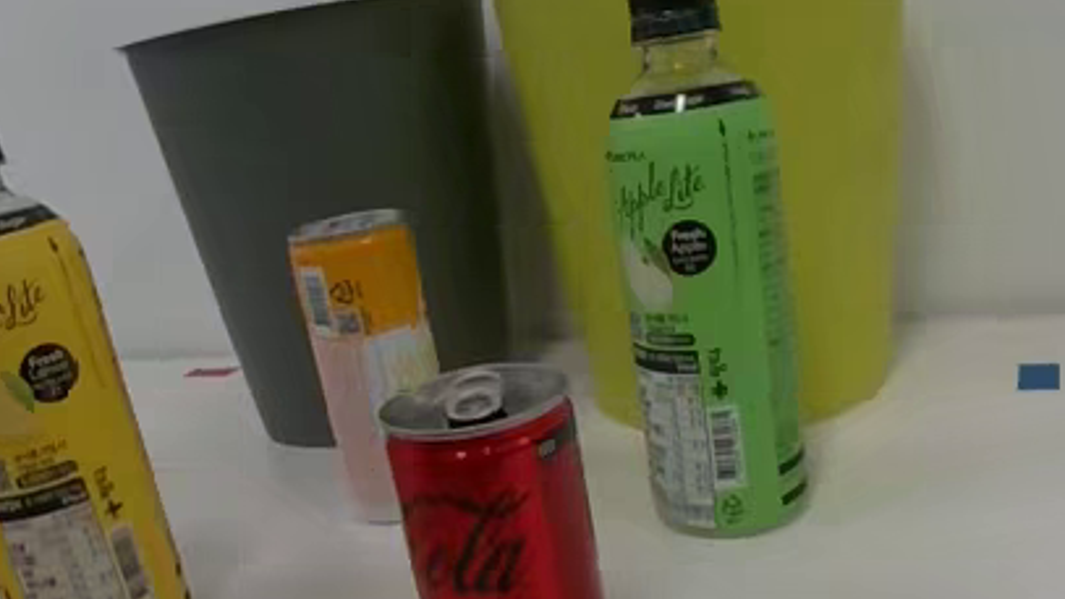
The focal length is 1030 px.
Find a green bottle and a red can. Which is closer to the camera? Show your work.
Green bottle: pixel (694, 187), depth: about 35.2 cm
Red can: pixel (495, 506), depth: about 26.0 cm
Compare the depths: 26.0 < 35.2
Closer: red can
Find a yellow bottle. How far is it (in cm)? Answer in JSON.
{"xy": [11, 343], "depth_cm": 33.3}
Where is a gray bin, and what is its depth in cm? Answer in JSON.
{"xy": [247, 134], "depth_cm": 50.2}
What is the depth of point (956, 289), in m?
0.604
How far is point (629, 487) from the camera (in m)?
0.461
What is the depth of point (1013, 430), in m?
0.448
